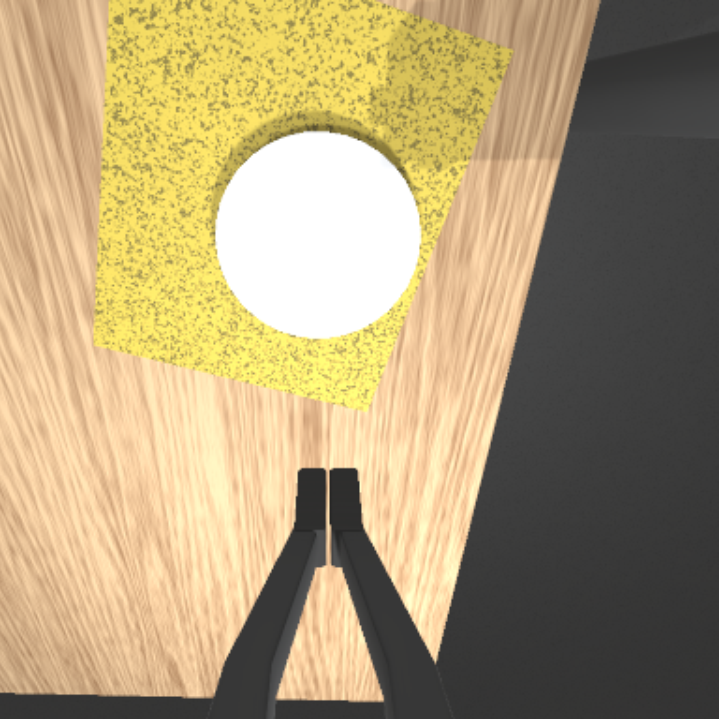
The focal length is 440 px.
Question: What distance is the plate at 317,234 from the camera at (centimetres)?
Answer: 37.8

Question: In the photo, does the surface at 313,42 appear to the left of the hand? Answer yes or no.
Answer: Yes.

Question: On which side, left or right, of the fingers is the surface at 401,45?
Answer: right

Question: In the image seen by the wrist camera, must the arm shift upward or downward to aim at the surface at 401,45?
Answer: up

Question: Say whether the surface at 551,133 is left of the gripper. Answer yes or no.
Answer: No.

